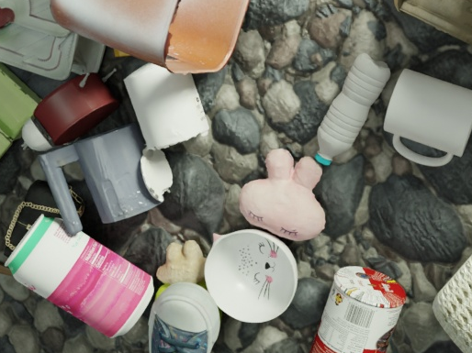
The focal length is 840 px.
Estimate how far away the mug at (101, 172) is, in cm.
102.1
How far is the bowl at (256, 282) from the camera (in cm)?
102.4
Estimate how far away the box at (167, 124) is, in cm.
101.1
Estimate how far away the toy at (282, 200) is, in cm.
100.1
